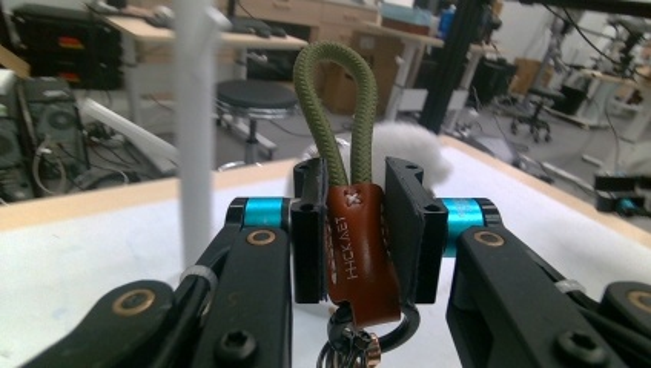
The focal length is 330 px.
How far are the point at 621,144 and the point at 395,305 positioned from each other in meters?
3.195

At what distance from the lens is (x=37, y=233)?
29.8cm

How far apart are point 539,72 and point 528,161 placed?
173.9 cm

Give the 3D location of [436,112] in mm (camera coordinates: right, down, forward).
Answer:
(507, -327, 1520)

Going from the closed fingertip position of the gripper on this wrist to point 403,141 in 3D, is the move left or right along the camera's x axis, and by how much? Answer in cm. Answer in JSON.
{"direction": "right", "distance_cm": 4.6}

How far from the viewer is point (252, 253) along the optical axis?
0.068 meters

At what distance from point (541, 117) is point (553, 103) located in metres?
0.198

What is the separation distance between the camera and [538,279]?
0.060m

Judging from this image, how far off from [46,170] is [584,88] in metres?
4.588

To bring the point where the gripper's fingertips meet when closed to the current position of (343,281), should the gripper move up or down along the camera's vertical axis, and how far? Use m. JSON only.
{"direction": "down", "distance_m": 0.019}

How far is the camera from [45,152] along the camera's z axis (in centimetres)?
125.7

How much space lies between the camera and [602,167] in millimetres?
2815

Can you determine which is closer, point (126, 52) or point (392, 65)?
point (126, 52)

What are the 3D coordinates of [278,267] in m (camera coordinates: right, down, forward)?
(-0.009, 0.016, 0.064)

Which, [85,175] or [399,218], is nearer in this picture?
[399,218]

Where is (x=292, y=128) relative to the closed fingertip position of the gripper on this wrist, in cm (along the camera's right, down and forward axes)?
(-24.7, -40.8, 226.7)

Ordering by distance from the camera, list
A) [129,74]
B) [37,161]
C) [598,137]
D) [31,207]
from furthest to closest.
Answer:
[598,137], [129,74], [37,161], [31,207]

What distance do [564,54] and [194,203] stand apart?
485.7 centimetres

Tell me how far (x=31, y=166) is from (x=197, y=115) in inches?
55.00

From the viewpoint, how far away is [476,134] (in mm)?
3129

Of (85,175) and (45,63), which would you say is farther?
(45,63)

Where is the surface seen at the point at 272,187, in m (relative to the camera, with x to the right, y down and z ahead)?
(-0.070, 0.005, 0.438)

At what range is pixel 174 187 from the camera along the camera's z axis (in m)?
0.398

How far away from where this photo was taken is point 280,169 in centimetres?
49.2

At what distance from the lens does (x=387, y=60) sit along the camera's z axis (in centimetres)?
261.0

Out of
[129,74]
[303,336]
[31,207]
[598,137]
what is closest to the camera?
[303,336]

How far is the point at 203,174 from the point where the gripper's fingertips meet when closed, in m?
0.125
